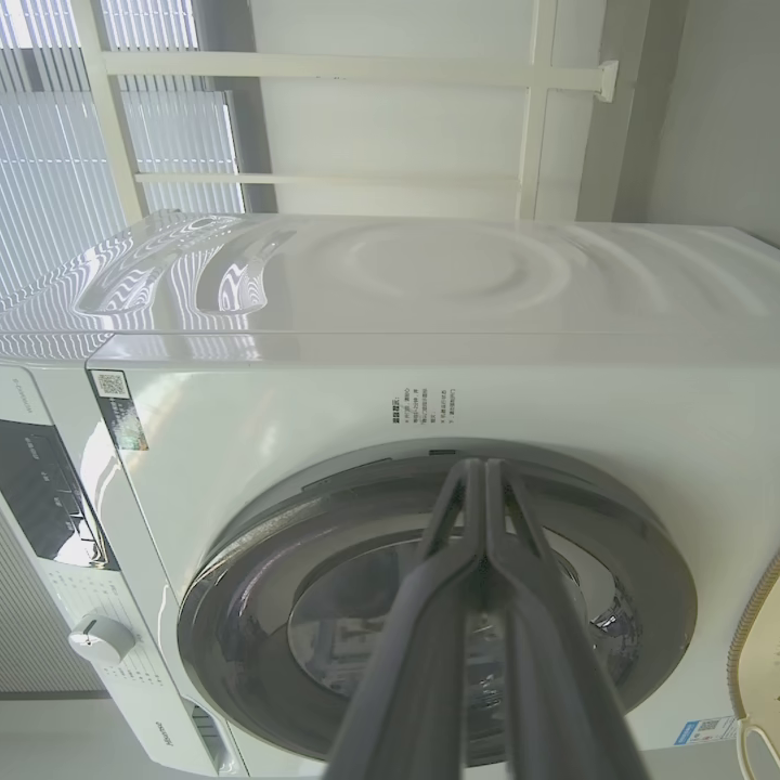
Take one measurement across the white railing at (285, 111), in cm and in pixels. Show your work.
Physical size ≈ 92.8 cm
Endpoints: (96, 111), (545, 111)
Apparent size = 545 - 96 = 449 px
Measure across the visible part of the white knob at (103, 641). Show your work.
Physical size ≈ 5.3 cm
Endpoints: (76, 626), (126, 654)
Apparent size = √((126 - 76)² + (654 - 626)²) = 57 px
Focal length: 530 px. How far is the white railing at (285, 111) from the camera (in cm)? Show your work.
Distance = focal length · physical size / apparent size = 530 · 92.8 / 449 = 109.5 cm
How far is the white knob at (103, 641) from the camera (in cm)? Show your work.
Distance = focal length · physical size / apparent size = 530 · 5.3 / 57 = 49.3 cm
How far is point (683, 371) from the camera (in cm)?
39.8
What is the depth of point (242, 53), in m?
1.048
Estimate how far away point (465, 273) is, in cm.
54.8
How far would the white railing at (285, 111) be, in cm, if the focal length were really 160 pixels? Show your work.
Distance = focal length · physical size / apparent size = 160 · 92.8 / 449 = 33.1 cm
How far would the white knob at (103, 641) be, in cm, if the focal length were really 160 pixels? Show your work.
Distance = focal length · physical size / apparent size = 160 · 5.3 / 57 = 14.9 cm
